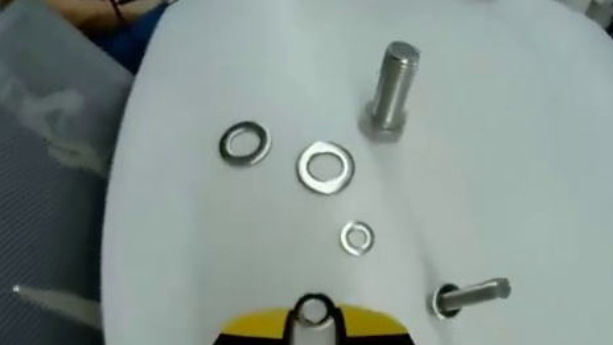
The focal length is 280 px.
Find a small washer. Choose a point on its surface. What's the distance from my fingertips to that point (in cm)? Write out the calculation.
Where the fingertips would meet: pixel (311, 314), depth ≈ 12.5 cm
Small washer: pixel (245, 127), depth ≈ 19.1 cm
Ahead = object depth - fingertip depth = 19.1 - 12.5 = 6.6 cm
Right of the fingertips ≈ -4.4 cm
Down from the fingertips ≈ -10.2 cm
Distance = sqrt(ahead^2 + right^2 + down^2) = sqrt(6.6^2 + (-4.4)^2 + (-10.2)^2) = 12.9 cm
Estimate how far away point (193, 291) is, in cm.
14.3
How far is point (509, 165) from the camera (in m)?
0.167
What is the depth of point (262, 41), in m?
0.239
